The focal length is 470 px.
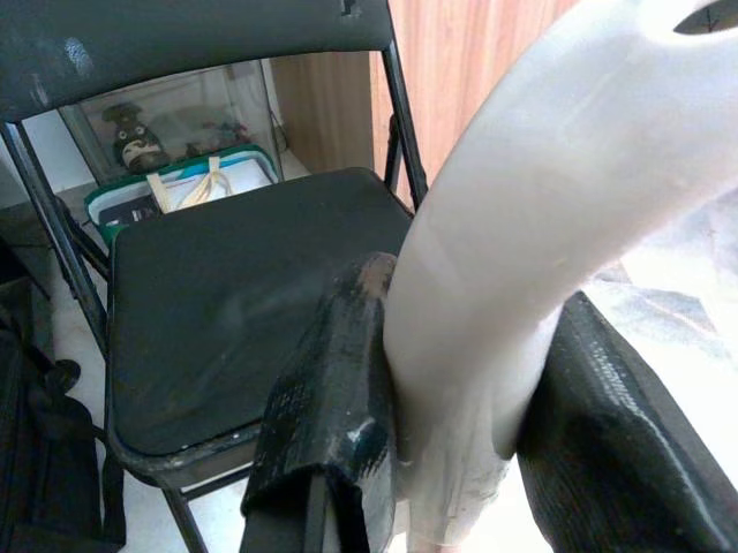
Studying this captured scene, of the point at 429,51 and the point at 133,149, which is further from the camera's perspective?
the point at 133,149

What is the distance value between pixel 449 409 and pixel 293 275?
18.00 inches

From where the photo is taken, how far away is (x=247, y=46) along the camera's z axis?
507mm

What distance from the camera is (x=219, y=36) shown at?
1.604ft

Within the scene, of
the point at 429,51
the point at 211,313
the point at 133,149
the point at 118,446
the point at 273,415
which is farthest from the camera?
the point at 133,149

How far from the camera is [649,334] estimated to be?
94.3 centimetres

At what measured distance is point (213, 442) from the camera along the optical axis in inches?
15.21

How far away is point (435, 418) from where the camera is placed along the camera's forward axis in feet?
0.212

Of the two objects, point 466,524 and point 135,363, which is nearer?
point 466,524

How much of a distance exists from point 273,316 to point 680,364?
32.33 inches

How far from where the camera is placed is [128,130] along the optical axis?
3.675 feet

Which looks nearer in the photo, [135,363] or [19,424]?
[135,363]

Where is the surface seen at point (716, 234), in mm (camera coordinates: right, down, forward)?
(852, -87, 1157)

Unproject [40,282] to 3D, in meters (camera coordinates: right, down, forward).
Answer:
(-0.725, 0.029, 1.018)

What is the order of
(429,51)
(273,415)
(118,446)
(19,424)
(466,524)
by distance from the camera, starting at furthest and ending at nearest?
(429,51) → (19,424) → (118,446) → (466,524) → (273,415)

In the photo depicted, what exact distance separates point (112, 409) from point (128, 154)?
870 millimetres

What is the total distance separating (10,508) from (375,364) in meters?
0.699

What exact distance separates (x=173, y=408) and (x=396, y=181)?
0.429 meters

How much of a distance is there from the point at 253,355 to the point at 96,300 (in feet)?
0.676

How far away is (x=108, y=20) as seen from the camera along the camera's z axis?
1.467 feet

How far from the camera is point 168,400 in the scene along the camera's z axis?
1.337 feet

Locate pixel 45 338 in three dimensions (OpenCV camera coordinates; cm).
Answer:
(-65.4, 13.7, 93.1)

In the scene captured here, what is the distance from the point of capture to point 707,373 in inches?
34.78
